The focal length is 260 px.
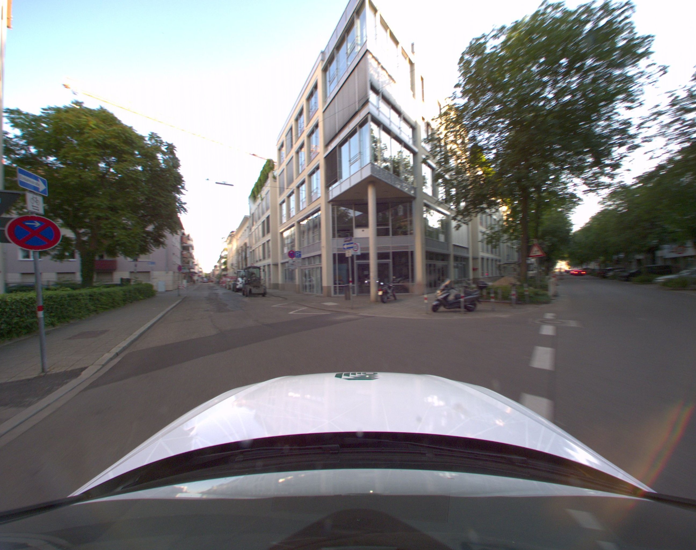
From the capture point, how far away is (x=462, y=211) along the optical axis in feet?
46.5

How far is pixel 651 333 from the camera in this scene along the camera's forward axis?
627cm

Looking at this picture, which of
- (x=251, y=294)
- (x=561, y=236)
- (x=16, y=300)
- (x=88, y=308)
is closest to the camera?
(x=16, y=300)

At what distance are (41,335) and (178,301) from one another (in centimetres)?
1267

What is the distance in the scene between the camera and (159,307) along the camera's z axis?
15.5m

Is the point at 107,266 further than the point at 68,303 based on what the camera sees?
Yes

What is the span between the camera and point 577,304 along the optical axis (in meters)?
12.2

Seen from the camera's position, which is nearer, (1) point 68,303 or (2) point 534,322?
(2) point 534,322

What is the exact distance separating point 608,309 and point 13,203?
1727 cm

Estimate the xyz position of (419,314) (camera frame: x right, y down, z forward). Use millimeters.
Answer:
(2675, 1625, 10462)

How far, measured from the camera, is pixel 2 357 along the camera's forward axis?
5.50 m

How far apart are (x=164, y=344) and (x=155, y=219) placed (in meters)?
20.4

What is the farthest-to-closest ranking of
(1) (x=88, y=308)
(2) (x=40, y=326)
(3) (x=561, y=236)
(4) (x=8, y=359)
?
1. (3) (x=561, y=236)
2. (1) (x=88, y=308)
3. (2) (x=40, y=326)
4. (4) (x=8, y=359)

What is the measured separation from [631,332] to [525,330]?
7.35 ft

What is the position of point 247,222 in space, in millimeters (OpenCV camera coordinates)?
(-20500, -9755, 50893)

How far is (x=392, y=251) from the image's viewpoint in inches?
706

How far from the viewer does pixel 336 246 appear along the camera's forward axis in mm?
18200

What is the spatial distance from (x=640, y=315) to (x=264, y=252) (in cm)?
3708

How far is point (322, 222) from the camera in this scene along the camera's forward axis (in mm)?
18474

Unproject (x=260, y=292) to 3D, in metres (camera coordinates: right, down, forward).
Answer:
(-5.87, 1.19, 16.54)

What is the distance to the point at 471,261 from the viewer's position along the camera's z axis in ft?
91.7

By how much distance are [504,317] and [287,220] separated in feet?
72.0
